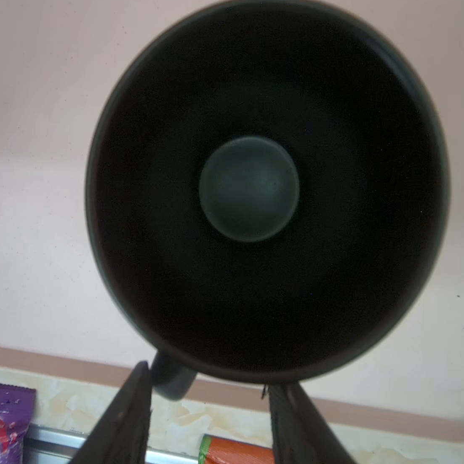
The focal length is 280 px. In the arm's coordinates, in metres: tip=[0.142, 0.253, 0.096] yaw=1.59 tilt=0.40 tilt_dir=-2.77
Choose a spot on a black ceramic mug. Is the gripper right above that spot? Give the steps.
Black ceramic mug: at (268, 179)
Where the gripper would land: (227, 291)
Error right in the picture ≈ 0.022 m
Error up in the picture ≈ 0.065 m
Picture right, in the arm's axes = (cos(yaw), sin(yaw)) = (cos(1.59), sin(1.59)) = (-0.019, 1.000)
Picture up, in the arm's axes = (-sin(yaw), cos(yaw)) = (-1.000, -0.019)
Move = error right · picture right + error up · picture up = 0.022 · (-0.019, 1.000) + 0.065 · (-1.000, -0.019) = (-0.065, 0.021) m
New position = tip + move = (0.142, 0.253) + (-0.065, 0.021) = (0.077, 0.274) m
Length of the move = √((-0.065)² + 0.021²) = 0.068 m
Lined up (within 0.02 m)? 0.068 ≥ 0.02, so no
